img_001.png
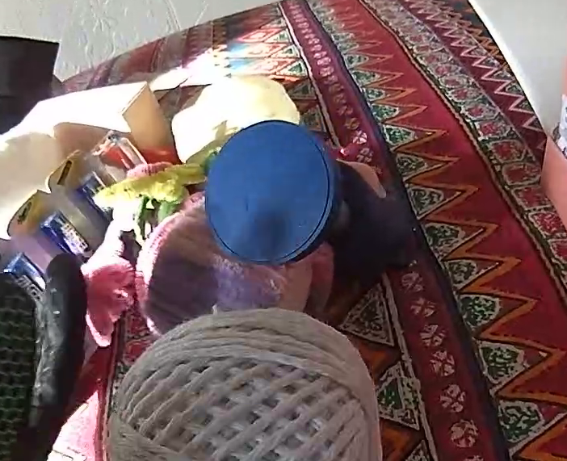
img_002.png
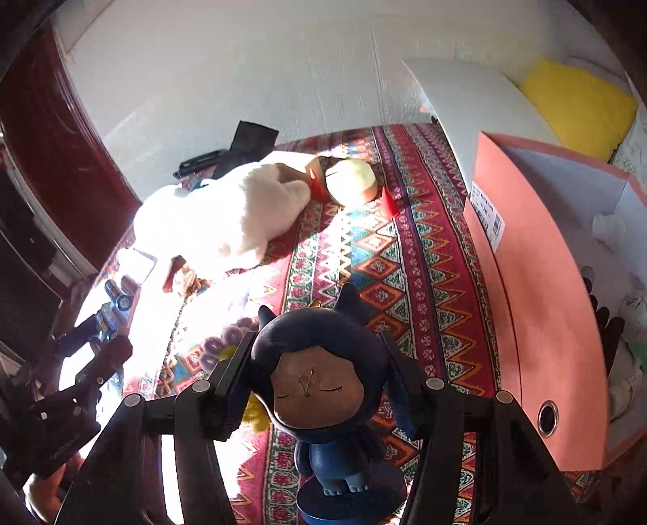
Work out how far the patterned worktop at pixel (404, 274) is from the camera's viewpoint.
10.8 in

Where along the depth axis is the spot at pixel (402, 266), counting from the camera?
11.1 in

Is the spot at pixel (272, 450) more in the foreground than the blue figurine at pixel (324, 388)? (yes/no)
no

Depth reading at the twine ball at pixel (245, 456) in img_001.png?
3.2 in

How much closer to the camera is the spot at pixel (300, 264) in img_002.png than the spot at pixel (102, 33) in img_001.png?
11.2 in

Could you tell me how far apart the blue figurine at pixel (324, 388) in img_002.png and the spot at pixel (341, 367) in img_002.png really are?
0.4 in

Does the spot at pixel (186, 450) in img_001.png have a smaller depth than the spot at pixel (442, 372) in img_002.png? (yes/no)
yes

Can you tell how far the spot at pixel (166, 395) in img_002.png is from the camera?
9.8 in

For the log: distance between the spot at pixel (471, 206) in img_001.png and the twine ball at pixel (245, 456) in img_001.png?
8.4 in

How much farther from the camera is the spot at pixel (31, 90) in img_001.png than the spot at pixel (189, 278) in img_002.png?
2.6 in

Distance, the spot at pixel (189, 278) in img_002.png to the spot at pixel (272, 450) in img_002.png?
9.8 in

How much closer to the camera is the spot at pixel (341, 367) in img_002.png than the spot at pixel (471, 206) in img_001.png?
6.7 in

